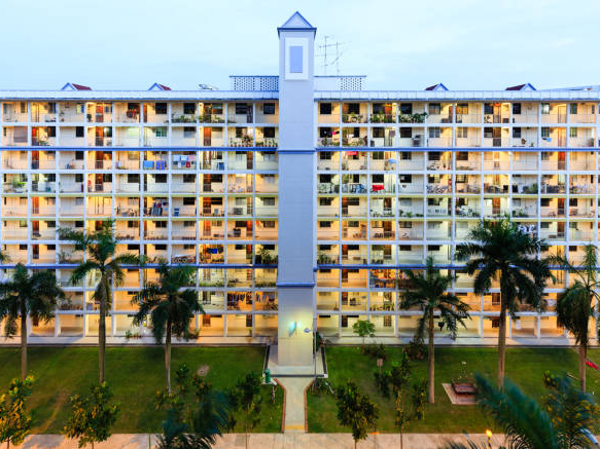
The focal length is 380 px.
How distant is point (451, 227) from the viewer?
36300 millimetres

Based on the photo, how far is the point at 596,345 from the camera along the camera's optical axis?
112 feet

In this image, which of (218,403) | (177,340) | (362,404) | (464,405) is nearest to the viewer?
(218,403)

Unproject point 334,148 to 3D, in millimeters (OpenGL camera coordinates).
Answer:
(3284, 7169, -35439)

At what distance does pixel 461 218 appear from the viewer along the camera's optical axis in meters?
35.6

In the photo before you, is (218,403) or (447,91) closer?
(218,403)

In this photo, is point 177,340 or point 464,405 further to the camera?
point 177,340

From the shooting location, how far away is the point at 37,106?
36.1 metres

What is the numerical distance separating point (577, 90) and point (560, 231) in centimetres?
1338

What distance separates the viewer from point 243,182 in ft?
121

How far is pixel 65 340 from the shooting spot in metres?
34.5

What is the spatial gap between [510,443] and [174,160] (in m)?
34.0

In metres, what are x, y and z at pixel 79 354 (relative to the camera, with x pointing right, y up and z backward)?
(-18.69, -11.09, -31.76)

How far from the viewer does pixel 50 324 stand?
3735cm

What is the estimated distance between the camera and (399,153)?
3675cm

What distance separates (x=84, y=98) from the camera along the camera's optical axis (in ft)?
116

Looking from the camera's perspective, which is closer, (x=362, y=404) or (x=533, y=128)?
(x=362, y=404)

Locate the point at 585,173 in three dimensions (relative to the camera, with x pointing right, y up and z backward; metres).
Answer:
(26.78, 4.84, -35.64)

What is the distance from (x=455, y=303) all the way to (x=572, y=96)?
993 inches

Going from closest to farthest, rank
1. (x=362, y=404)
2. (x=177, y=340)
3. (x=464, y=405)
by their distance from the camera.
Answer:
(x=362, y=404) < (x=464, y=405) < (x=177, y=340)

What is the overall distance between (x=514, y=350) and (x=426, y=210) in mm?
14386

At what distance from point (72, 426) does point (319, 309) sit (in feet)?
72.7

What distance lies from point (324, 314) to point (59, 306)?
25.0 m
